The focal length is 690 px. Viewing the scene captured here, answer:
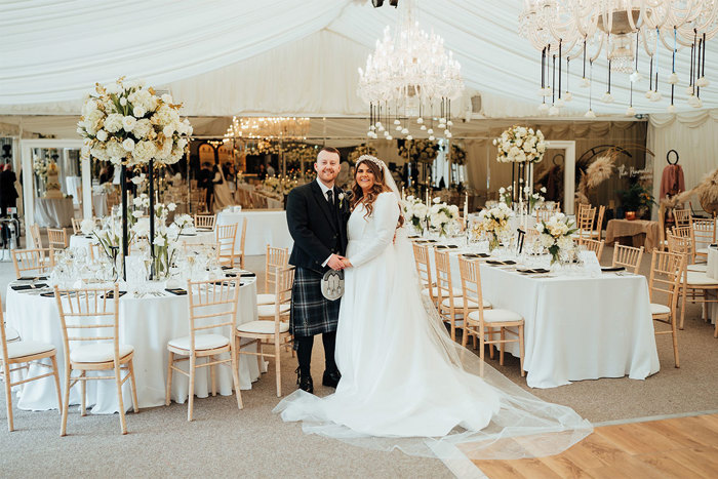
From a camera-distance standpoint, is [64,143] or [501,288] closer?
[501,288]

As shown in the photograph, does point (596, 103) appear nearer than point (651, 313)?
No

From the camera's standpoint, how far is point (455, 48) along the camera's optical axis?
11312 millimetres

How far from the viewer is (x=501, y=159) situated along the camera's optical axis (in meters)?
12.5

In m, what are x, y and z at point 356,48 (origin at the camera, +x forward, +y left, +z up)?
(15.45, 0.06, 4.29)

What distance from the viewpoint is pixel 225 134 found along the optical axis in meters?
15.2

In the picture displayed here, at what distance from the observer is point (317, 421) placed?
4742mm

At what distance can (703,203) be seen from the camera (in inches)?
545

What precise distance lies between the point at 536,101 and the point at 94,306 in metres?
11.9

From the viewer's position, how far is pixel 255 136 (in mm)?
15320

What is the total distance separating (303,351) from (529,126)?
12677 mm

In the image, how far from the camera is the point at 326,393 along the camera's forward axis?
213 inches

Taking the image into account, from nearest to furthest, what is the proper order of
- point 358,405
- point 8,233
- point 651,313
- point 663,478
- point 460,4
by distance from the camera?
1. point 663,478
2. point 358,405
3. point 651,313
4. point 460,4
5. point 8,233

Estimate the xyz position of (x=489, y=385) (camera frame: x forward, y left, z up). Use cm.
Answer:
(524, -100, -111)

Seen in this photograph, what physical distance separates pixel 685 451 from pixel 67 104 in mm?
13792

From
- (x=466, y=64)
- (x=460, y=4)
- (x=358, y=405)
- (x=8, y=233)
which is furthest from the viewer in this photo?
(x=8, y=233)

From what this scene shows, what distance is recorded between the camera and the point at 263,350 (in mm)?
6750

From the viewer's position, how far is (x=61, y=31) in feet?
20.4

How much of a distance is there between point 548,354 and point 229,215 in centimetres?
956

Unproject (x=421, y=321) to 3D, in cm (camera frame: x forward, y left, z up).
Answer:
(502, -45, -60)

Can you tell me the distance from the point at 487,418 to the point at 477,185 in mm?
12399

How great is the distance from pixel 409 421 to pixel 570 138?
13.8m

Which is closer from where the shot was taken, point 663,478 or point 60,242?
point 663,478
